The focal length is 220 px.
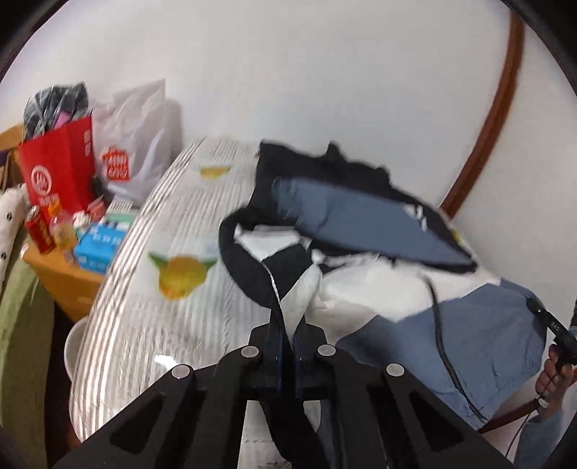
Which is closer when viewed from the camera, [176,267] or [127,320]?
[127,320]

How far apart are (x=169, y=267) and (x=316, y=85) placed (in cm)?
55.5

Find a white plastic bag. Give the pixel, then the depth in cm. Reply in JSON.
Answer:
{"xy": [141, 144], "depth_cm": 41.2}

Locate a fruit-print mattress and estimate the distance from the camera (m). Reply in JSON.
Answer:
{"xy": [173, 231], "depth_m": 0.259}

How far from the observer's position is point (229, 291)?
0.224 meters

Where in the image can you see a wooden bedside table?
(72, 278)

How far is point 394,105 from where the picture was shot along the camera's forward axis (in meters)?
0.504

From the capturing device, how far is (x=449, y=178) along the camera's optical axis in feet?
2.251

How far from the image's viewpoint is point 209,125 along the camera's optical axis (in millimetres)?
516

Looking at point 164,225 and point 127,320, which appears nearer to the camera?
point 127,320

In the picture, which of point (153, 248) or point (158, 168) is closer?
point (153, 248)

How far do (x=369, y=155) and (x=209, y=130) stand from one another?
0.484 metres

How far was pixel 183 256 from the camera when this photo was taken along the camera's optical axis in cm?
23.7

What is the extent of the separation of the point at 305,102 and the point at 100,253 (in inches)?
23.61

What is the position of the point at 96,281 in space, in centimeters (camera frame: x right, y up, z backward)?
(-39.4, -6.7, -33.3)

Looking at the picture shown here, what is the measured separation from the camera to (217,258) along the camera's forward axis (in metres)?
0.250

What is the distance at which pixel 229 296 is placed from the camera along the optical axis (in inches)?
8.62

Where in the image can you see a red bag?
(58, 170)

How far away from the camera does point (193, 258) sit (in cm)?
23.9

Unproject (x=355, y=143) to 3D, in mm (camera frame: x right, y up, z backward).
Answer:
(210, 319, -596)

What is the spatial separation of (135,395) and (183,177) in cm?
34.1
